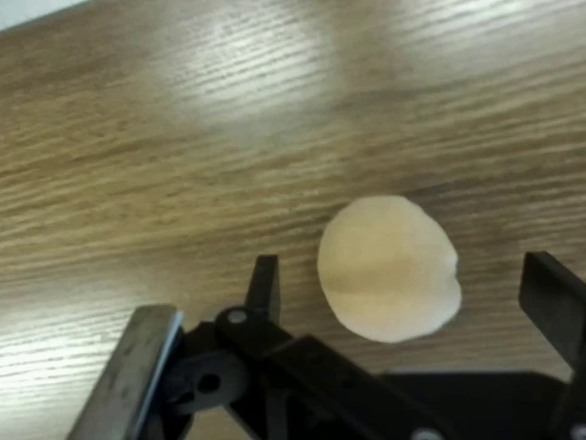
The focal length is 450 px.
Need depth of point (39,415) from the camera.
0.239 m
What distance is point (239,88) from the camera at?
0.188 m
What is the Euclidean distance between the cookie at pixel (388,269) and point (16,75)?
0.188 m
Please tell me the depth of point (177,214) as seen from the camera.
0.203 m
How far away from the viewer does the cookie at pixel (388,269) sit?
0.163 m
